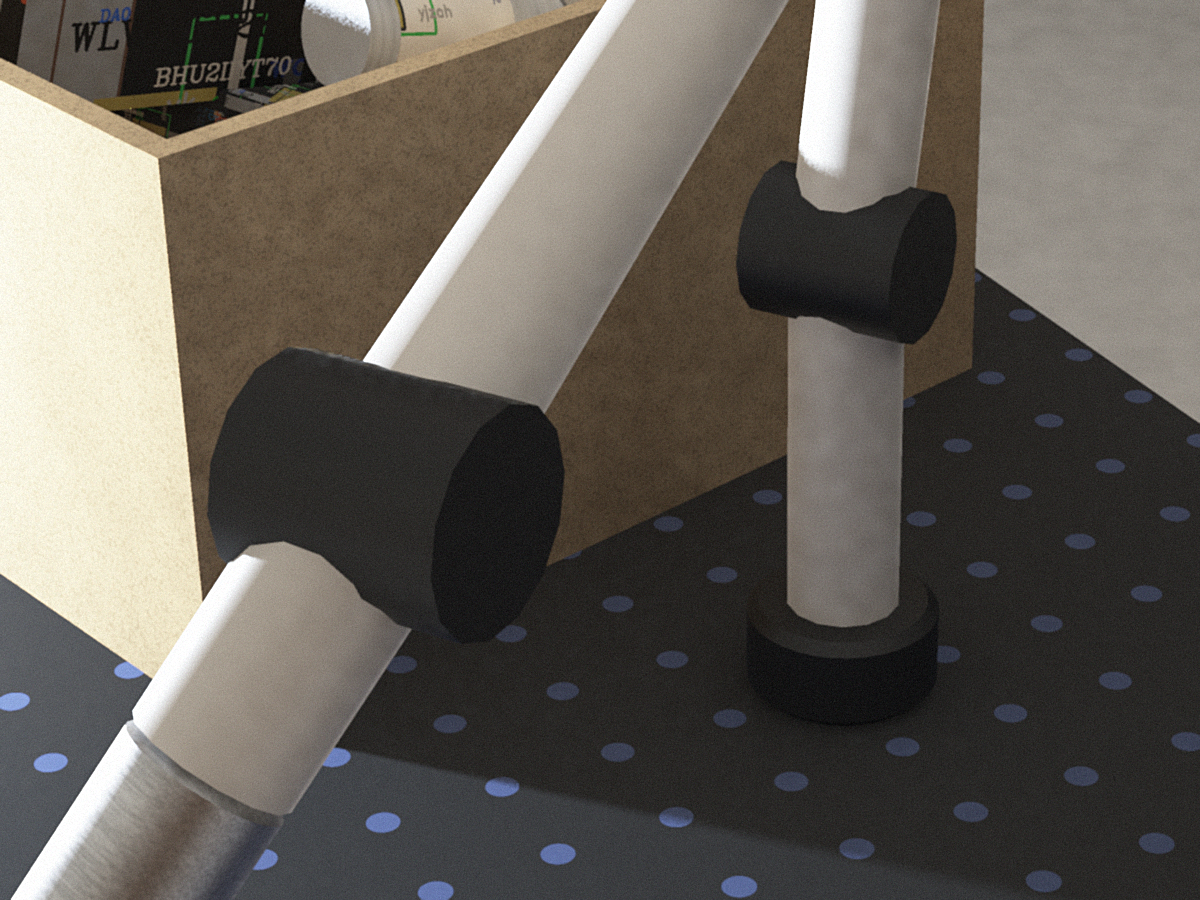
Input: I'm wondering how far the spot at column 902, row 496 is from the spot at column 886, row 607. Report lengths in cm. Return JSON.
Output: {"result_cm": 15.5}
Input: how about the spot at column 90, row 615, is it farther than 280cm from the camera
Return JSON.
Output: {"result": false}
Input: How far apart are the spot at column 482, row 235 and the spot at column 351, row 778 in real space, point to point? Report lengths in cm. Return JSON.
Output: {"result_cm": 42.1}
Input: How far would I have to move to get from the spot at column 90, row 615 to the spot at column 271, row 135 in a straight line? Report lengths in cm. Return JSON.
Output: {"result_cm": 22.4}
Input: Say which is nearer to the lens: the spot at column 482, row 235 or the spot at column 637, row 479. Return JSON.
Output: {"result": "spot at column 482, row 235"}
